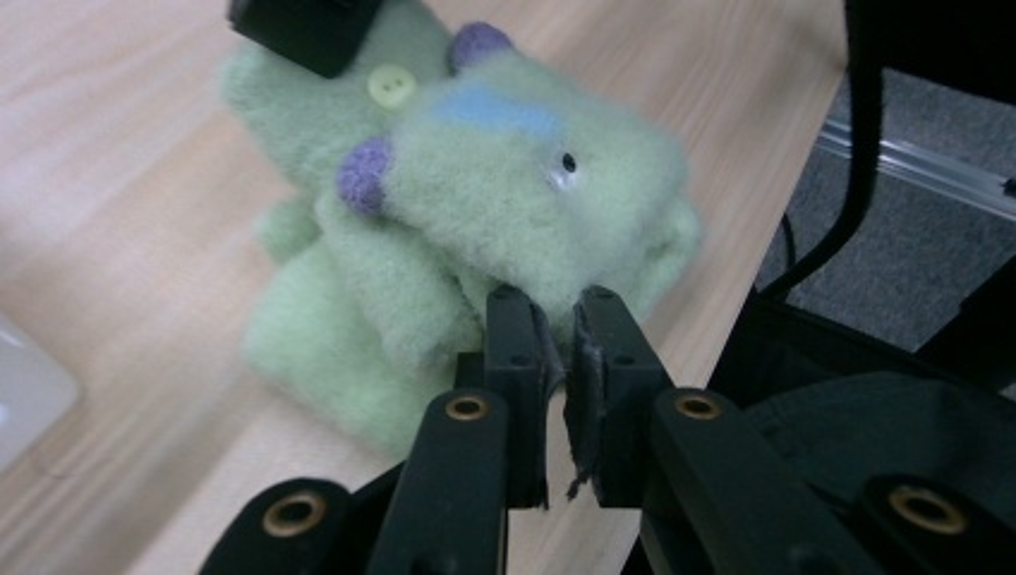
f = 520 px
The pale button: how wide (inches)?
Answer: 0.4 in
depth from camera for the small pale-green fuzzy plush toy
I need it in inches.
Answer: 4.3 in
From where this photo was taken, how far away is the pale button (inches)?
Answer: 4.8 in
